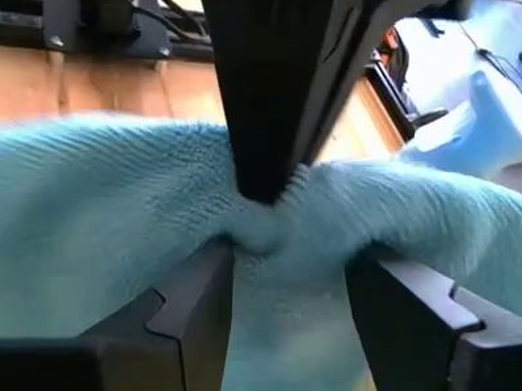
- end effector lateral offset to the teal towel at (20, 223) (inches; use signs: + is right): -2.8
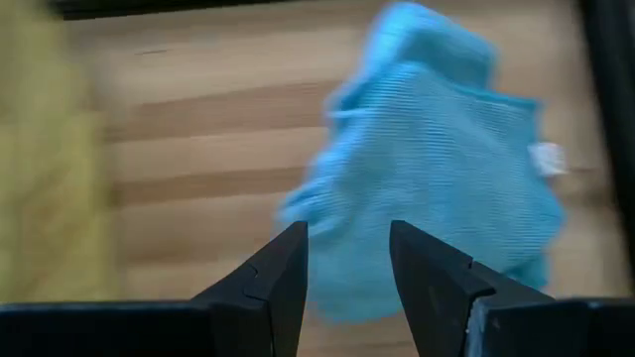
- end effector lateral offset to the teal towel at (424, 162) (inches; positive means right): 1.9
